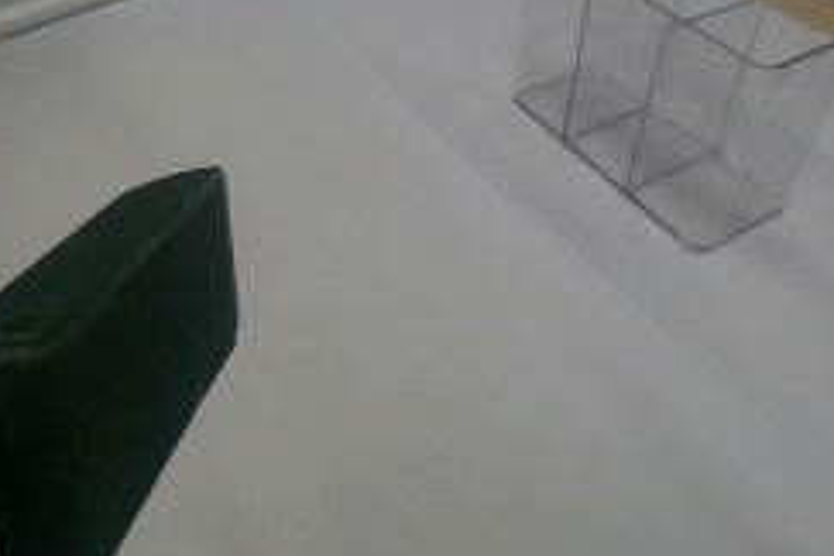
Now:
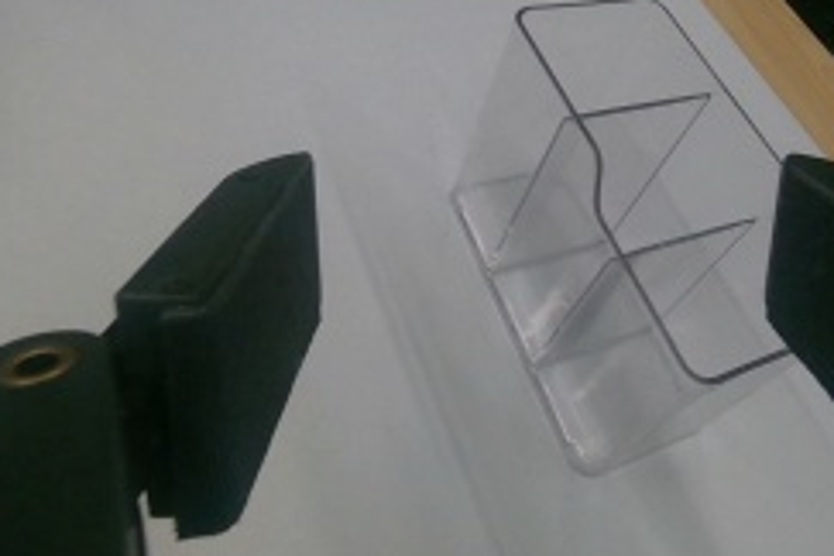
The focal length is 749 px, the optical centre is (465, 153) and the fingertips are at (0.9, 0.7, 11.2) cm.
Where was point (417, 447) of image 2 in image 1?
[552, 260]
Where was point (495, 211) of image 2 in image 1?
[553, 102]
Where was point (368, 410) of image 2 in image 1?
[502, 243]
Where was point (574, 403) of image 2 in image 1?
[673, 207]
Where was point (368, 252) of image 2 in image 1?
[460, 147]
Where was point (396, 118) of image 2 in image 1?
[447, 62]
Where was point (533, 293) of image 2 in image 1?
[608, 146]
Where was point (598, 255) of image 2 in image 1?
[659, 38]
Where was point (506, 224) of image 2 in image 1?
[565, 109]
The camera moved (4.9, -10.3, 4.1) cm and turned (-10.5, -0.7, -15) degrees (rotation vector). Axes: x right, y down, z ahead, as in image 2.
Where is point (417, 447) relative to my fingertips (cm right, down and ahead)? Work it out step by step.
In image 1: (552, 260)
Lens distortion: small
With the camera's turn undone = (552, 260) rotated by (10.5, 0.7, 15) degrees = (548, 143)
Shift in y = 143 - 447 = -304 px
Pixels from centre = 143 - 153 = -10 px
Depth = (focal length * move down - pixels from centre * move ahead) / shift = (749 * (-10.3) - (-10) * 4.1) / (-304) = (-7714.7 - (-41)) / (-304) = -7673.7 / (-304) = 25.2 cm
Right of the camera = (x - centre x) * depth / focal length = (417 - 465) * 25.2 / 749 = -1.6 cm
Down from the camera = (y - centre y) * depth / focal length = (447 - 153) * 25.2 / 749 = 9.9 cm
From the fingertips = (right, down, depth) - fingertips = (-1.6, 9.9, 25.2) - (0.9, 0.7, 11.2) = (-2.5, 9.2, 14.0) cm
Between the fingers? no
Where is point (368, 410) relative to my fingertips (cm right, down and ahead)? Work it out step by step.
In image 1: (502, 243)
Lens distortion: small
With the camera's turn undone = (502, 243) rotated by (10.5, 0.7, 15) degrees = (504, 114)
Shift in y = 114 - 410 = -296 px
Pixels from centre = 114 - 153 = -39 px
Depth = (focal length * move down - pixels from centre * move ahead) / shift = (749 * (-10.3) - (-39) * 4.1) / (-296) = (-7714.7 - (-159.9)) / (-296) = -7554.8 / (-296) = 25.5 cm
Right of the camera = (x - centre x) * depth / focal length = (368 - 465) * 25.5 / 749 = -3.3 cm
Down from the camera = (y - centre y) * depth / focal length = (410 - 153) * 25.5 / 749 = 8.7 cm
From the fingertips = (right, down, depth) - fingertips = (-3.3, 8.7, 25.5) - (0.9, 0.7, 11.2) = (-4.2, 8.0, 14.3) cm
Between the fingers? no
